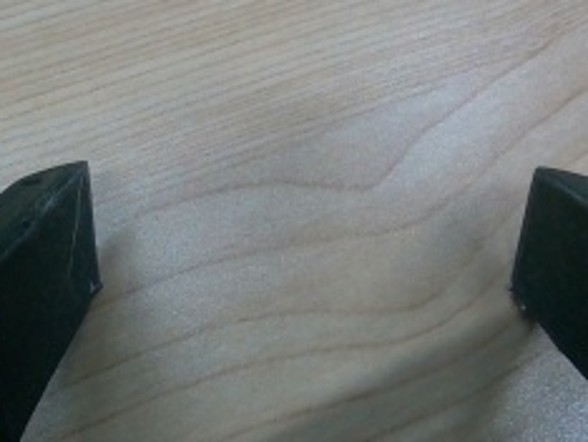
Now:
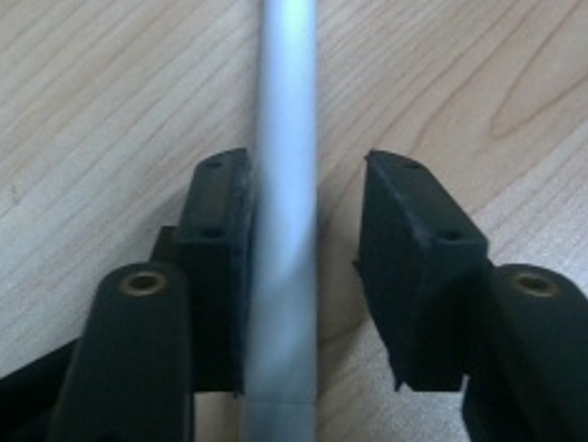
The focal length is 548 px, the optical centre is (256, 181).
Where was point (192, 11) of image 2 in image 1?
out of view
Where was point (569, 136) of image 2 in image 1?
out of view
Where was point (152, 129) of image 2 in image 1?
out of view
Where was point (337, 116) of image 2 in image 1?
out of view
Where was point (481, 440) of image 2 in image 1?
on the gripper
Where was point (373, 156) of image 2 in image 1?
on the gripper
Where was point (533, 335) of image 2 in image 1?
on the gripper
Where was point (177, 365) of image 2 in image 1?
on the gripper
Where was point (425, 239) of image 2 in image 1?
on the gripper
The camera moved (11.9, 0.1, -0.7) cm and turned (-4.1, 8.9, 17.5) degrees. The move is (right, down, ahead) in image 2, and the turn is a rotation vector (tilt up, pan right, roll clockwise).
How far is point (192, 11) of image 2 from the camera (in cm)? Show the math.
Match in image 1: out of view, so can't triangulate
Depth: about 13.3 cm
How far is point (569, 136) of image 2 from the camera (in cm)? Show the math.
Match in image 1: out of view, so can't triangulate
Depth: about 12.2 cm
